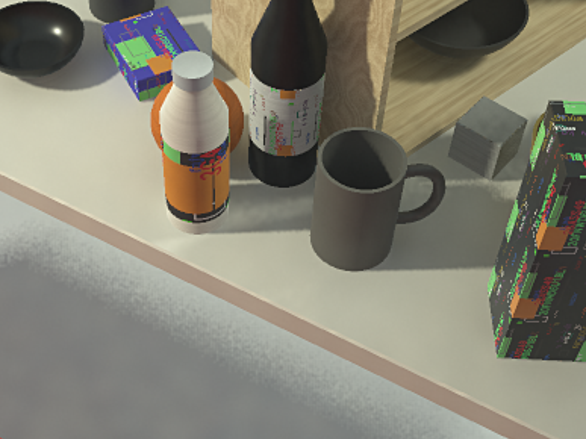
Distance between the box at (147, 49) and the spot at (88, 268) please
Answer:
Roughly 102.7 centimetres.
The cube at (486, 138): how much farther than the spot at (577, 288)?
Answer:
Roughly 15.6 centimetres.
Where along the depth axis is the box at (147, 49), counting from the camera?
Answer:
Roughly 92.3 centimetres.
What's the camera's distance to the spot at (88, 268)?
Answer:
Roughly 188.6 centimetres.
Estimate the real-world distance between the spot at (406, 74) and the cube at (486, 138).
Answer:
Roughly 13.3 centimetres.
Depth reading at the spot at (512, 132)?
Answer:
Roughly 85.1 centimetres.
Can you tell how far the spot at (489, 127) is from the camera?
Answer:
Roughly 85.3 centimetres.
